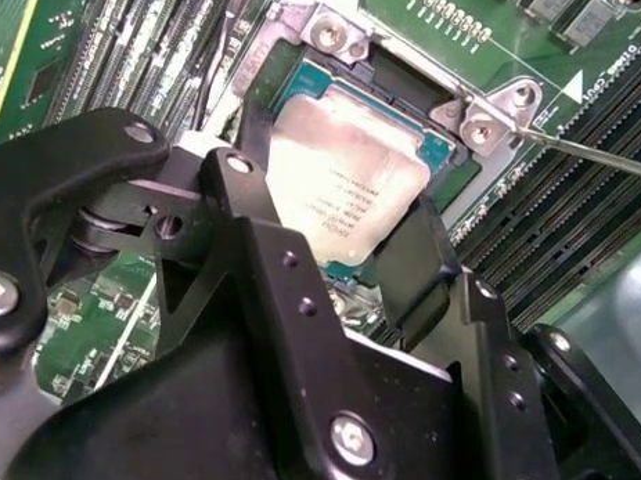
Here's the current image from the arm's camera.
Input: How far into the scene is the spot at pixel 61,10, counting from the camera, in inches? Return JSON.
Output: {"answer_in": 4}
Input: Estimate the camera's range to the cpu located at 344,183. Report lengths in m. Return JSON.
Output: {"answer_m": 0.14}
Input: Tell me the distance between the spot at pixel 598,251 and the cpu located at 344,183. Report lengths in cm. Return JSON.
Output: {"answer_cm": 8}
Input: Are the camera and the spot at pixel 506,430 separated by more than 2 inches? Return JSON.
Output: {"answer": true}
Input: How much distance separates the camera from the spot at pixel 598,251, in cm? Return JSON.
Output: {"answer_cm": 17}
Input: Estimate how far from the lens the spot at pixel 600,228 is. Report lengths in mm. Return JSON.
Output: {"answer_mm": 162}
